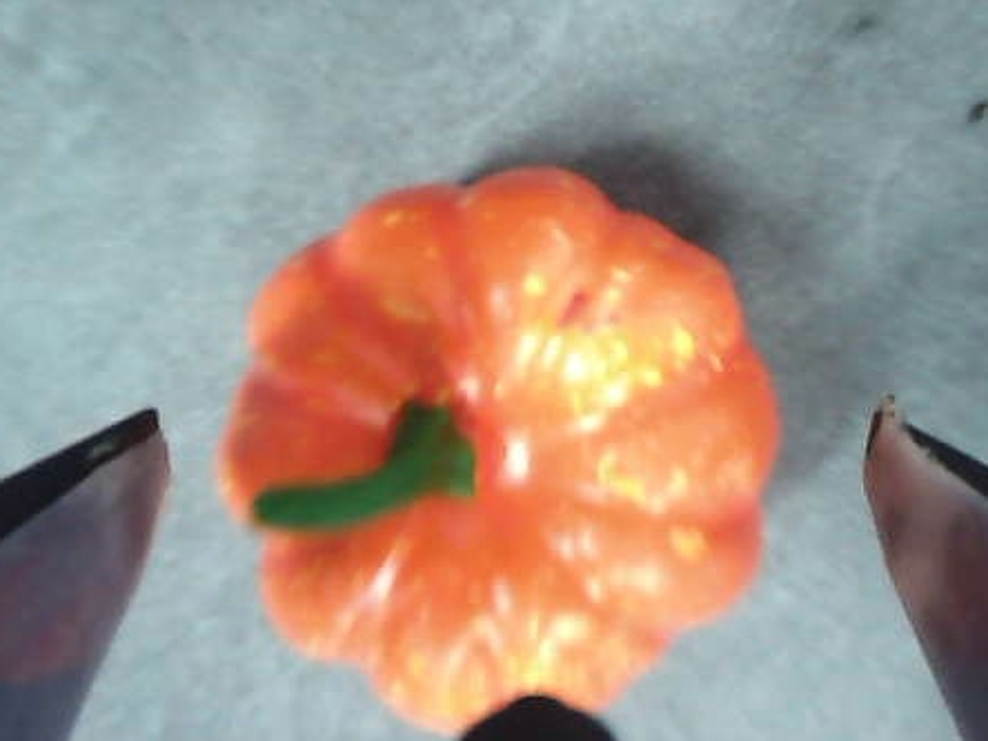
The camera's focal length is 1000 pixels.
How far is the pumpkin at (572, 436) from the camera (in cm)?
14.1
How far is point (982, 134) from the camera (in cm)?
17.6
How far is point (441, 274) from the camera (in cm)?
14.1
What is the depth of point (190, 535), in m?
0.195
